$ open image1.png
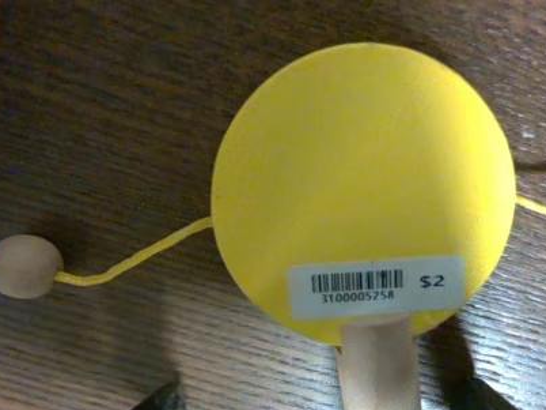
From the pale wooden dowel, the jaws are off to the left as seen in the photo.
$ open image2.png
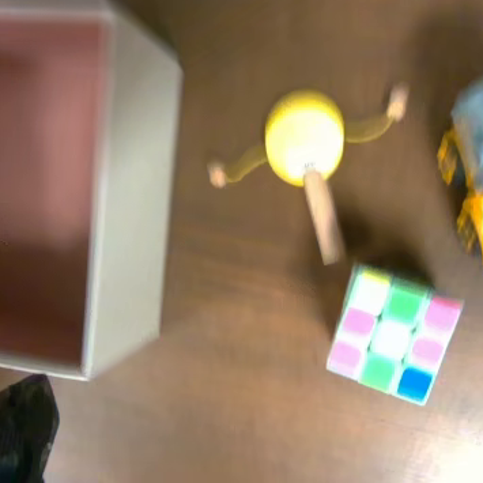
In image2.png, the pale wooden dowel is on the right.
